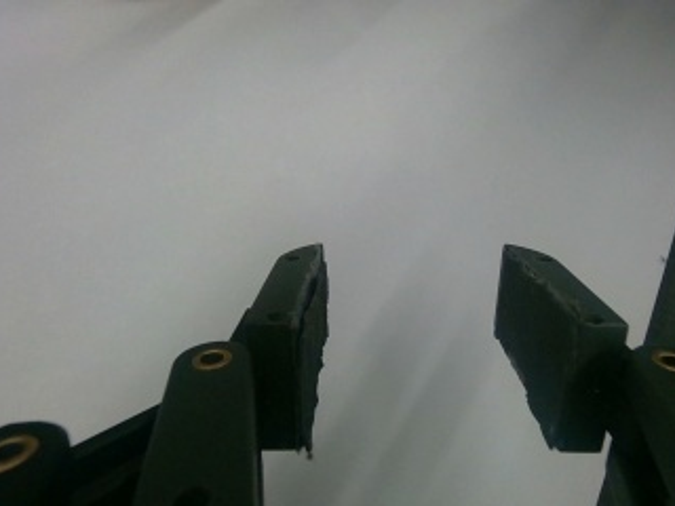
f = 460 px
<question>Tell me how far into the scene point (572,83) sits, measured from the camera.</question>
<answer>0.251 meters</answer>
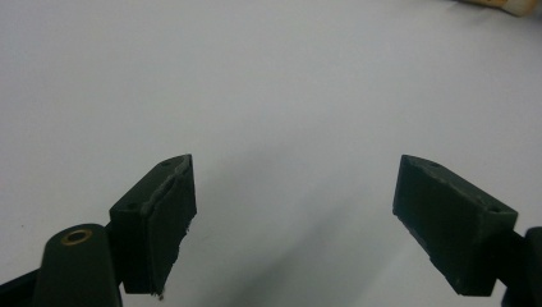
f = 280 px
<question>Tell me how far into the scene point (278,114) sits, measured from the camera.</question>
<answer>0.203 meters</answer>
